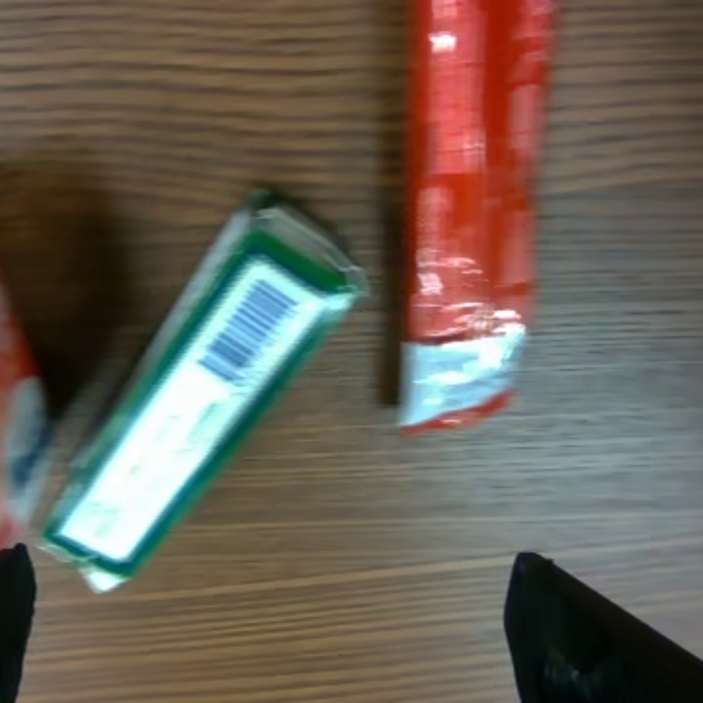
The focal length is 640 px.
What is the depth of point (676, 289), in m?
0.165
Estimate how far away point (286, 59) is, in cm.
13.0
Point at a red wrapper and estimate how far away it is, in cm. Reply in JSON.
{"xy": [481, 38], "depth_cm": 12.2}
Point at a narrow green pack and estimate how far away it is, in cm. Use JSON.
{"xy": [278, 284], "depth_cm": 12.0}
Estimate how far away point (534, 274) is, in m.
0.159
